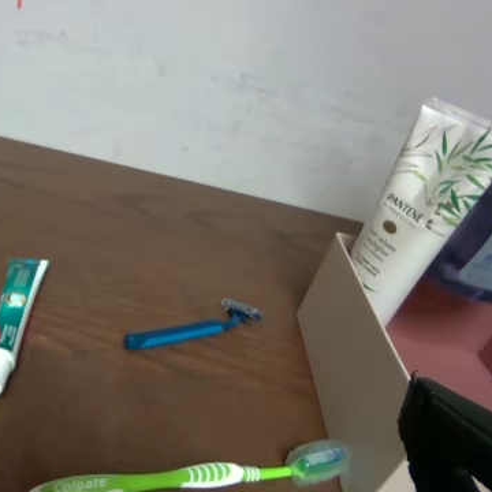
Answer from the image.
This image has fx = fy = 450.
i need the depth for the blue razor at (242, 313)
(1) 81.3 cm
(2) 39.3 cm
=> 2
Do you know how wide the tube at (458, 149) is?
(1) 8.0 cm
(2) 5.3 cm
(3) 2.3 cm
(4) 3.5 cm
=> 2
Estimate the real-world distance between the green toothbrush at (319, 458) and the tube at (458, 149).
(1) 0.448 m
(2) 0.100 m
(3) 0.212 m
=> 3
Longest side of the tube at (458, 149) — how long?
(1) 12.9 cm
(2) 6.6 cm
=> 1
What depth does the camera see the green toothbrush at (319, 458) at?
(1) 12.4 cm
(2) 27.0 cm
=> 2
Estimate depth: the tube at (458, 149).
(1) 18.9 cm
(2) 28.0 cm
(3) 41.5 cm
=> 2
